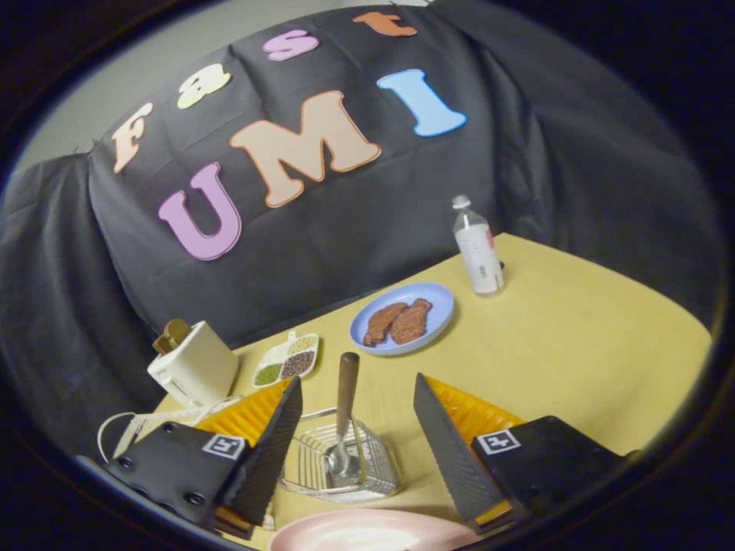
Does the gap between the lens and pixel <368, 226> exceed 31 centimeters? yes
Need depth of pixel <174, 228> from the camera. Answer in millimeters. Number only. 633
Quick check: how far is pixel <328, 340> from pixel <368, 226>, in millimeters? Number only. 369
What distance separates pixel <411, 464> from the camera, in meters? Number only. 0.177
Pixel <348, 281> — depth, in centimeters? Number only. 73.5
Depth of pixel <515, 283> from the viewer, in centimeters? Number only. 41.9
